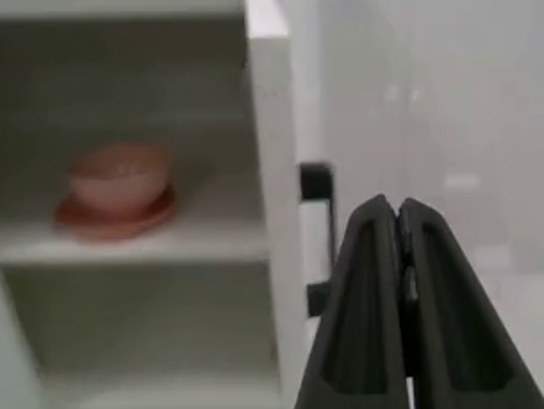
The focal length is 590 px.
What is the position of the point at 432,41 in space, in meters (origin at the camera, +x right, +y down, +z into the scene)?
(0.330, -0.326, 1.174)

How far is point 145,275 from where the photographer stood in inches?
45.57

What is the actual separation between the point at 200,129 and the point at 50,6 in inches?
18.41

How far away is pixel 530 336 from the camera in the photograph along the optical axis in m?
1.094

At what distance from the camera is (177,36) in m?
1.087

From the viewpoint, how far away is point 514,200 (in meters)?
1.324

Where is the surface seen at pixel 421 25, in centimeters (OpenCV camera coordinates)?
(30.4, -35.4, 116.1)

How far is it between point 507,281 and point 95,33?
3.163 feet

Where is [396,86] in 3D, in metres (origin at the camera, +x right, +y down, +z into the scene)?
(0.269, -0.244, 1.227)

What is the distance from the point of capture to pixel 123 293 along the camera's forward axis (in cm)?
113.9

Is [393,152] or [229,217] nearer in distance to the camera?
[229,217]

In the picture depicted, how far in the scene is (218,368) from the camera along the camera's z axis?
3.134 feet

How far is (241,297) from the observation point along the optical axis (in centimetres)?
107.6

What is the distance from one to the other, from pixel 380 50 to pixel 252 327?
0.611m

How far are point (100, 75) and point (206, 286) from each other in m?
0.431

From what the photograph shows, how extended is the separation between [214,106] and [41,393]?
1.889ft

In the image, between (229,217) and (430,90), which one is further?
(430,90)

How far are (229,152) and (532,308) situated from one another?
70.4cm

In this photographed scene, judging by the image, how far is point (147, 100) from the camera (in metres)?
1.161

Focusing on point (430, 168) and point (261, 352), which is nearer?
point (261, 352)

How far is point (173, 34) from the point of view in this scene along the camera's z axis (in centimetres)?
108.8
